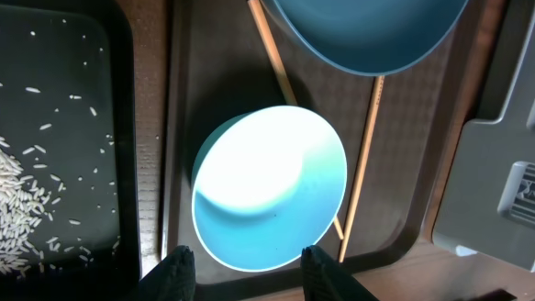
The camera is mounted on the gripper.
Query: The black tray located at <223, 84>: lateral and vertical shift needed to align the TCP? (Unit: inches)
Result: 0.6in left / 0.9in up
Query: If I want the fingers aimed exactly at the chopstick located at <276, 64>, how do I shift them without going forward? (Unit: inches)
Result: 1.0in right / 1.4in up
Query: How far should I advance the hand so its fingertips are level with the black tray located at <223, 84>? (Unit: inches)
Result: 5.8in
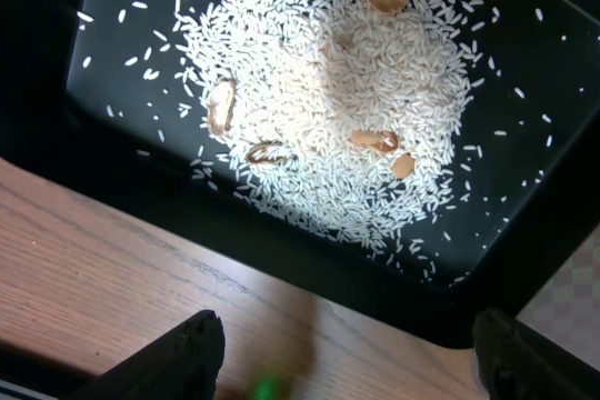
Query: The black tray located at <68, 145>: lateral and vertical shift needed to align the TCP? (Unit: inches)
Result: 5.5in left / 0.7in up
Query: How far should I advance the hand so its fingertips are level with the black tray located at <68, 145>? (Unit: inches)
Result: 4.1in
